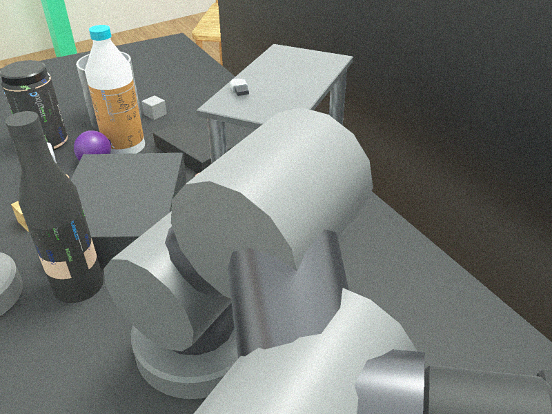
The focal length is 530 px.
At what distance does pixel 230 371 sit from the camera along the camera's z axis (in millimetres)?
328

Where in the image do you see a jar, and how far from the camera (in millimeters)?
(34, 96), 834 millimeters

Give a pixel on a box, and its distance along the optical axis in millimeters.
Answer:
(186, 143), 864 millimeters

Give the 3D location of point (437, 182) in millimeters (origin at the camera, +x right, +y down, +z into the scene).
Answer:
(251, -38, 830)

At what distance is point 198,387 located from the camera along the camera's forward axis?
0.517 m

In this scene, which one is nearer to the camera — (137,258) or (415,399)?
(415,399)

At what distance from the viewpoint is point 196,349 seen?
52.7cm

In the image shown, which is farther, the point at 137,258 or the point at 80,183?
the point at 80,183

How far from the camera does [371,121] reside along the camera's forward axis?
3.059 ft

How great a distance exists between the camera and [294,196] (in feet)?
1.108

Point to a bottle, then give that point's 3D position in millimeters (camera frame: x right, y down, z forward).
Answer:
(113,94), at (-250, -173, 818)

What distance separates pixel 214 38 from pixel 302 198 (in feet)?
6.311

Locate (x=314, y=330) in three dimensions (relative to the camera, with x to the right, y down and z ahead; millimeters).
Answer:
(23, 74, 319)

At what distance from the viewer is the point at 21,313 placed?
0.622 metres

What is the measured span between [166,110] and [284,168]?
715 mm

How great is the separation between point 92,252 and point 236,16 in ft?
2.771

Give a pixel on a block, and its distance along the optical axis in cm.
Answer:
(154, 107), 97.1 cm

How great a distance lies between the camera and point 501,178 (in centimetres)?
71.3

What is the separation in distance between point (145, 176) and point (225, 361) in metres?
0.330

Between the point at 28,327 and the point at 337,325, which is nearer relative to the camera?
the point at 337,325

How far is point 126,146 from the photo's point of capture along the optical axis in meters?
0.877
